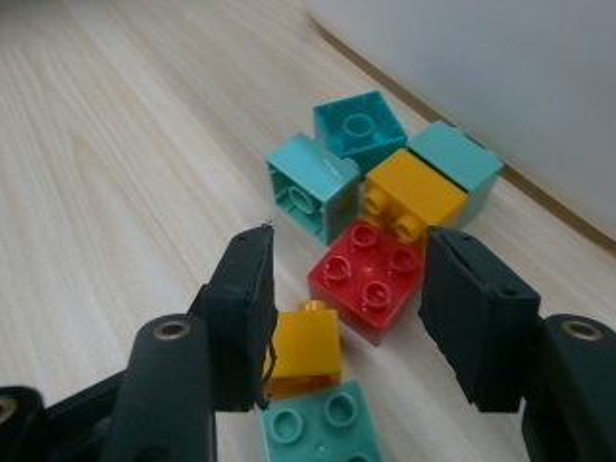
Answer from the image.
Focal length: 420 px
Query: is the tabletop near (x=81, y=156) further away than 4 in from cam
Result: yes
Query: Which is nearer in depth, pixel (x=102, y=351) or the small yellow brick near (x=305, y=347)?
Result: the small yellow brick near (x=305, y=347)
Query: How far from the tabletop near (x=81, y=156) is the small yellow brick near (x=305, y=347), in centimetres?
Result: ~15.8 cm
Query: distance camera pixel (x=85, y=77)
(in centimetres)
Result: ~24.2 cm
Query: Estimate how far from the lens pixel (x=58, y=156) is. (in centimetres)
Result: ~21.0 cm
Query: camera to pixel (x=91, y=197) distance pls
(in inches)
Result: ~7.7 in
